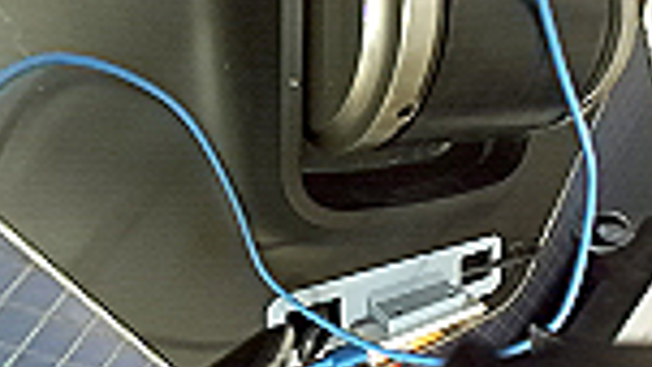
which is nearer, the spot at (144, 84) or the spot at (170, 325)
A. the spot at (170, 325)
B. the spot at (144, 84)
B
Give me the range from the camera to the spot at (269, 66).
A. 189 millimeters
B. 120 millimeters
A
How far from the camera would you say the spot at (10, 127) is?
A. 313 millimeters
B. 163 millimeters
B
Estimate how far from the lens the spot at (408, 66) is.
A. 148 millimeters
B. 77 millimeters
A
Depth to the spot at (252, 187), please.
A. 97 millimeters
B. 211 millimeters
B
